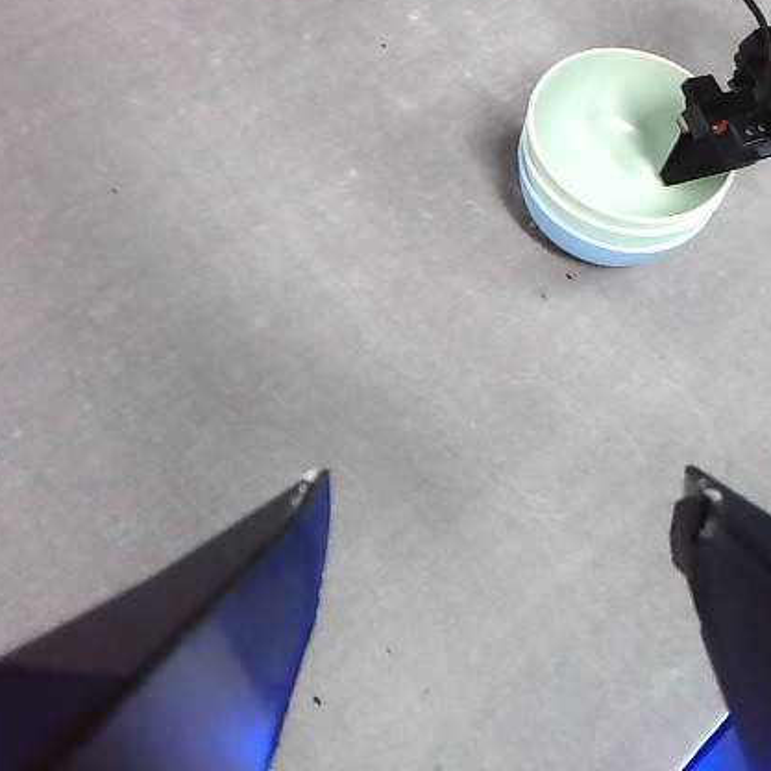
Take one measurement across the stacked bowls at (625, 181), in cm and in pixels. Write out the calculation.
Physical span ~ 14.5 cm
Edge pixels: (573, 54), (655, 254)
Span in the image = sqrt((655 - 573)**2 + (254 - 54)**2) = 216 px
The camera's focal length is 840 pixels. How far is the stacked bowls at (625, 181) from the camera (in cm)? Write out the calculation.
Distance = focal length * physical span / span in the image = 840 * 14.5 / 216 = 56.4 cm
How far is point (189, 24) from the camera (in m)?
0.644
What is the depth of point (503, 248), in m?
0.584
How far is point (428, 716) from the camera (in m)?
0.444
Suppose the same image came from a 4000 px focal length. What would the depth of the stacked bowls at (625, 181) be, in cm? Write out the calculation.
Distance = focal length * physical span / span in the image = 4000 * 14.5 / 216 = 268.5 cm
